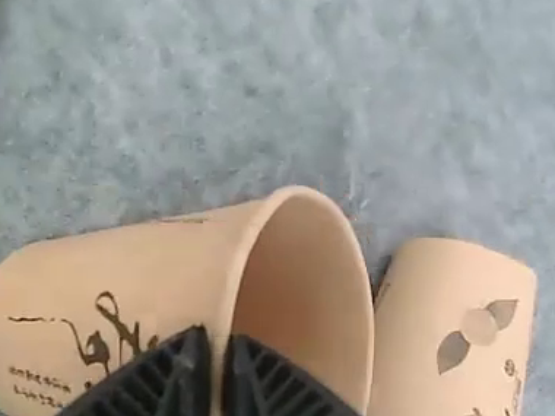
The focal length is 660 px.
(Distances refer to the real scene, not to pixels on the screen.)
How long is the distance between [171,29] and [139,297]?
0.109m

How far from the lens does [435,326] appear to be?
232mm

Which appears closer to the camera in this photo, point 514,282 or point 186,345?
point 186,345

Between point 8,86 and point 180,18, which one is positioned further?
point 180,18

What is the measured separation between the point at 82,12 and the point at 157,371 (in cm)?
13.0

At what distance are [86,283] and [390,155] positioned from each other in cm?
15.3

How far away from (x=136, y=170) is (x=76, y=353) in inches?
3.10

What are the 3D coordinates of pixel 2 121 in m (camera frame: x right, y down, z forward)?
(-0.078, -0.025, 0.187)

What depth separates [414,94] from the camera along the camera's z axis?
0.904ft

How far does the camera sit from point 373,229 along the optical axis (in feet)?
0.869

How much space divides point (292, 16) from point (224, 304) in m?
0.145

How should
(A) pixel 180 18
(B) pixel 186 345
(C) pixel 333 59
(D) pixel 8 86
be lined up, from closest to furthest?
(B) pixel 186 345, (D) pixel 8 86, (A) pixel 180 18, (C) pixel 333 59

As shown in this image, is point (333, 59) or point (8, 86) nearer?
point (8, 86)

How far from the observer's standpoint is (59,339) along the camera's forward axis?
0.151 m

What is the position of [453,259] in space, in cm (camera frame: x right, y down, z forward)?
(6.3, 1.8, 24.2)

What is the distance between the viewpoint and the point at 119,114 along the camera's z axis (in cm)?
20.8

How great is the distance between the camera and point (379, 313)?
0.250 meters

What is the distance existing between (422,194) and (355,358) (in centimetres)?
11.7

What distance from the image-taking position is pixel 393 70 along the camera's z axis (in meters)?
0.269

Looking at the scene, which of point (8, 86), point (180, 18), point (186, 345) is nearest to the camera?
point (186, 345)

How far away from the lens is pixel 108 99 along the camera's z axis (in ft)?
0.675

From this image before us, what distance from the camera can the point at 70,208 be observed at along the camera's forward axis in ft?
0.652

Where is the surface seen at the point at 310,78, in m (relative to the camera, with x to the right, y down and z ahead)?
(0.012, -0.048, 0.247)
